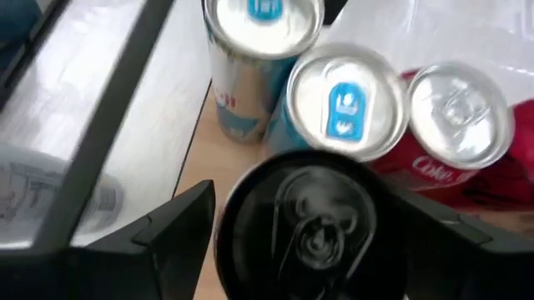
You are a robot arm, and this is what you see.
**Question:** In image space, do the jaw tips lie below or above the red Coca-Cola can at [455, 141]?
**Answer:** below

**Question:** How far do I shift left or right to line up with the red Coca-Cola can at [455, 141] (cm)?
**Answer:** right: 7.8 centimeters

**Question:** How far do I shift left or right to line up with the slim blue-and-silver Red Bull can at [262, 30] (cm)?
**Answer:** left: 1.3 centimeters

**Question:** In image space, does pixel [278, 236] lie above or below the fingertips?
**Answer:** below

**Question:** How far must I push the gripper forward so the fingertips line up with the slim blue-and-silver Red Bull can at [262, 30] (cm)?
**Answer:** 3.0 centimeters

